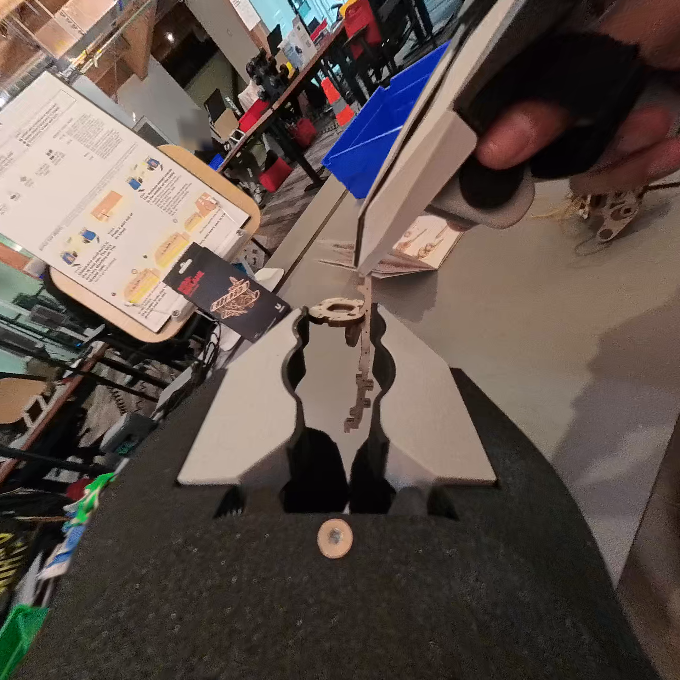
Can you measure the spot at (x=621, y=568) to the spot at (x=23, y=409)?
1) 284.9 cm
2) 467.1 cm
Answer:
1)
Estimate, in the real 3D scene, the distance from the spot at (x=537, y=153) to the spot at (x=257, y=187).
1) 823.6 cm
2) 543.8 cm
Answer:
2)
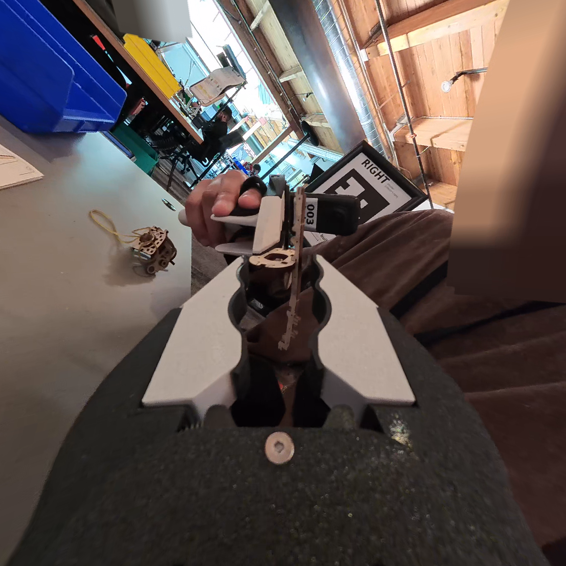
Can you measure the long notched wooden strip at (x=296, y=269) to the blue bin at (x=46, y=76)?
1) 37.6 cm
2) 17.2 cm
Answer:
1)
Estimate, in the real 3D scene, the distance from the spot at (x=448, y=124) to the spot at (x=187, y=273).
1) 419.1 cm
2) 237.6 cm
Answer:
1)
